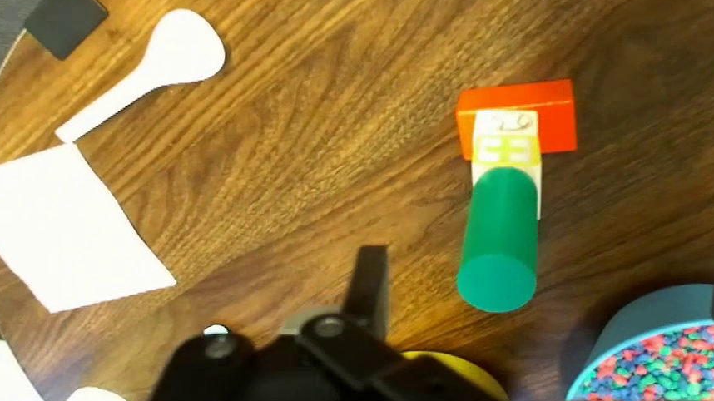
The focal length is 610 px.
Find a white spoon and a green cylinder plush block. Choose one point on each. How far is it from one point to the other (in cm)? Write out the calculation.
White spoon: at (185, 49), depth ≈ 33.6 cm
Green cylinder plush block: at (495, 276), depth ≈ 21.5 cm
Difference across the image ≈ 19.3 cm
Depth difference = 33.6 - 21.5 = 12.1 cm
Straight-line distance = sqrt(difference across the image^2 + depth difference^2) = sqrt(19.3^2 + 12.1^2) = 22.8 cm
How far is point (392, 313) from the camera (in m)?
0.439
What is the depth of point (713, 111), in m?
0.326
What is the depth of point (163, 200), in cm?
40.9
